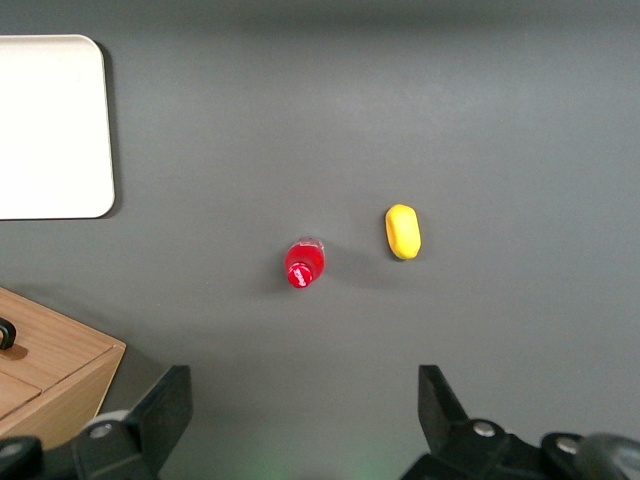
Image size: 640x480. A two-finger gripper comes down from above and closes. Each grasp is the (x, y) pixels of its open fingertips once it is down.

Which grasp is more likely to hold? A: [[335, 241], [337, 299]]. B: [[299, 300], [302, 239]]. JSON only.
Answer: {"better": "B", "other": "misses"}

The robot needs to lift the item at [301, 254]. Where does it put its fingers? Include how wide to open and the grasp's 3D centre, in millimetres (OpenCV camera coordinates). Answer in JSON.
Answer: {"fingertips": [[279, 262], [323, 271]], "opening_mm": 55, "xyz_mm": [-29, 33, 474]}

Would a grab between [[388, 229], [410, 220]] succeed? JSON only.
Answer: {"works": false, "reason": "too_narrow"}

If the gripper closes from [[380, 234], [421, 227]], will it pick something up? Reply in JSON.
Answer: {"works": true}

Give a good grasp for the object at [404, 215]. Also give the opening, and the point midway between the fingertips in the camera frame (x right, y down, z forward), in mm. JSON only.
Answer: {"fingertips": [[380, 234], [421, 228]], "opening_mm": 65, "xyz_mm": [118, -14, 594]}

